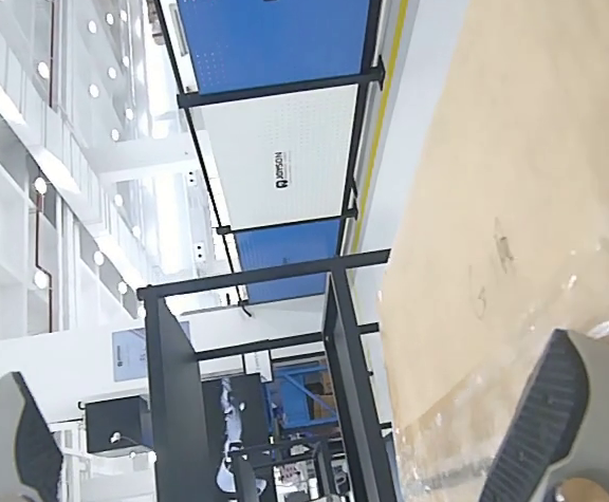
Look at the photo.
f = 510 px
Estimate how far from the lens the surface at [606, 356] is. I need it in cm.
Its depth is about 8.4 cm.

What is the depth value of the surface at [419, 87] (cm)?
I'd estimate 255.2 cm.

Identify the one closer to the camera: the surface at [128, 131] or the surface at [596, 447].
The nearer one is the surface at [596, 447].

